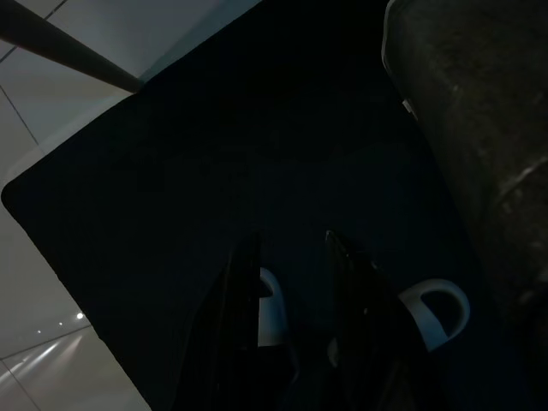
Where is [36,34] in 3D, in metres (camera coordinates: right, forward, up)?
(-0.180, 0.261, 0.127)

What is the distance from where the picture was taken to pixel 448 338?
0.464 metres

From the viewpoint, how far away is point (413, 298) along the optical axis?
0.465 meters

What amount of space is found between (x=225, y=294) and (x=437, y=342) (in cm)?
47.4

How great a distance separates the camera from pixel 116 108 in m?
0.522

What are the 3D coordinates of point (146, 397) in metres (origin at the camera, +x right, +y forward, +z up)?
(-0.237, 0.631, -0.352)

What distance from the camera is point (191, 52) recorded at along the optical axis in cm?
47.5

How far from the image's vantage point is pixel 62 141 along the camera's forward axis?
0.563 metres

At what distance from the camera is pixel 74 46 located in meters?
0.307

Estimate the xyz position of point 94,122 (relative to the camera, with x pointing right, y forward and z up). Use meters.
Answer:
(-0.283, 0.540, 0.127)

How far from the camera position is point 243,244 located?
0.095 meters

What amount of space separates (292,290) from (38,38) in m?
0.406

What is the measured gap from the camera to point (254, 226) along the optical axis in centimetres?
51.9

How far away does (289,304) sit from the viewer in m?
0.510
